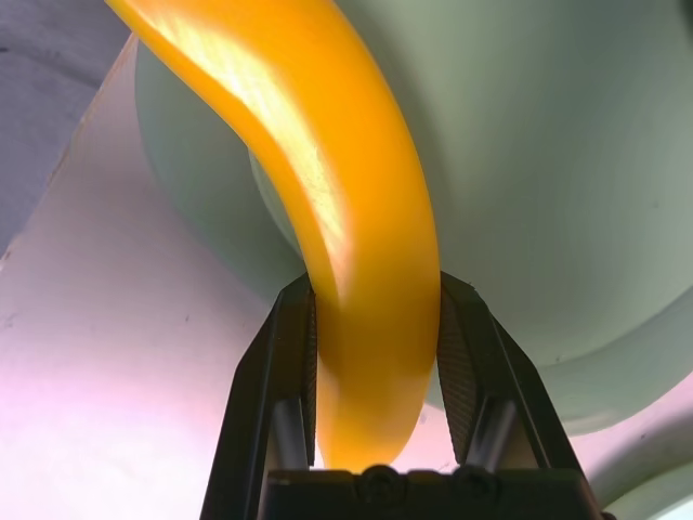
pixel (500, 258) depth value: 13 cm.
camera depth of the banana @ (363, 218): 10 cm.
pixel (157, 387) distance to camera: 14 cm.
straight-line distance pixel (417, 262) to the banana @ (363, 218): 2 cm.
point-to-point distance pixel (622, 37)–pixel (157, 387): 17 cm.
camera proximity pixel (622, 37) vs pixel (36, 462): Pixel (622, 37).
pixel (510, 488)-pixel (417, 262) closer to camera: Pixel (510, 488).
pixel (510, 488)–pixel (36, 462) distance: 16 cm.
